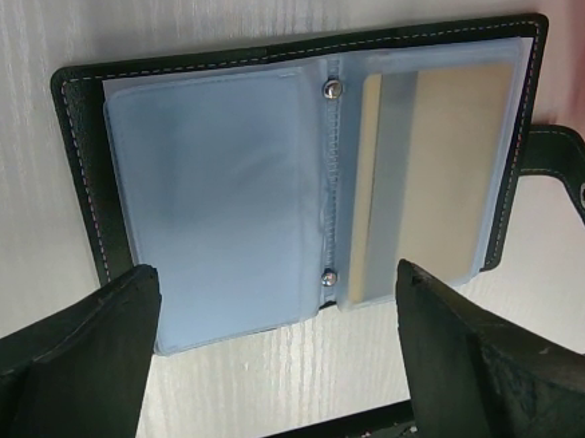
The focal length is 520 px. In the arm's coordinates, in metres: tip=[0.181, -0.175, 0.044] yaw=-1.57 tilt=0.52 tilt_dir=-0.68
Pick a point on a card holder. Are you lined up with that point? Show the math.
Card holder: pixel (272, 174)
Spot straight below the gripper: (249, 236)
Error right in the image ≈ 0.008 m
Error up in the image ≈ 0.021 m
Image right, in the arm's axes = (cos(yaw), sin(yaw)) = (cos(-1.57), sin(-1.57)) = (0.001, -1.000)
Image up, in the arm's axes = (-sin(yaw), cos(yaw)) = (1.000, 0.001)
Move = error right × image right + error up × image up = 0.008 × (0.001, -1.000) + 0.021 × (1.000, 0.001) = (0.021, -0.008) m
Target = tip + move = (0.181, -0.175) + (0.021, -0.008) = (0.202, -0.183) m
Length of the move = √(0.021² + (-0.008)²) = 0.022 m
Lined up (within 0.02 m)? 0.022 ≥ 0.02, so no
